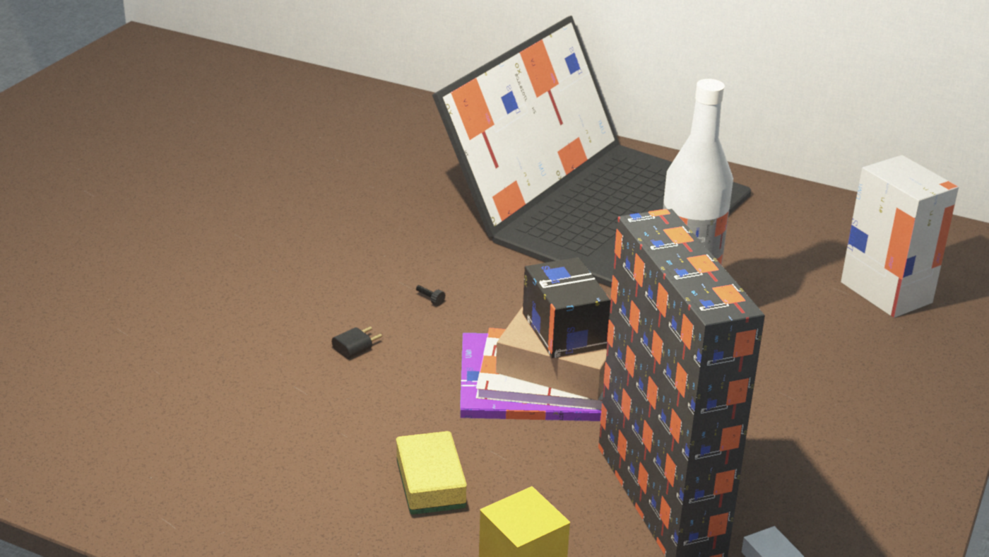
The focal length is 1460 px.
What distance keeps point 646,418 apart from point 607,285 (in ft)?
1.407

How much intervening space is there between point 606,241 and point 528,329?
313 millimetres

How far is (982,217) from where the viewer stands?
77.85 inches

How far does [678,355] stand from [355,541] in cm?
37.1

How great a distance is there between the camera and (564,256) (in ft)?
6.072

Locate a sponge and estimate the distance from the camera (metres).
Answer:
(431,473), 1.458 metres

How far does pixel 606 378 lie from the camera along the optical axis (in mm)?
1492

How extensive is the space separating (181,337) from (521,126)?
1.803 ft

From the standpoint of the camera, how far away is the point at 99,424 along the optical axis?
1.558 m

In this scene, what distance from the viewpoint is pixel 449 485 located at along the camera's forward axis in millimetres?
1443

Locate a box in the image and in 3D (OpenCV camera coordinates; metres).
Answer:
(898, 235), at (0.480, -0.052, 1.728)

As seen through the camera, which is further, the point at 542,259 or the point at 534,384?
the point at 542,259

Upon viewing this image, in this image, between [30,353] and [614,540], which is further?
[30,353]

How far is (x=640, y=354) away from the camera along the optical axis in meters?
1.394

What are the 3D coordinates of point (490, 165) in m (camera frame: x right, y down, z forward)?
(-0.005, -0.147, 1.899)

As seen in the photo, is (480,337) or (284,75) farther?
(284,75)

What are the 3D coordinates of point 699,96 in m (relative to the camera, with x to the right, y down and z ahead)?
(0.227, -0.201, 1.611)

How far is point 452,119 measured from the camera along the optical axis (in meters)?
1.854

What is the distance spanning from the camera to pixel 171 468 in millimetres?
1501
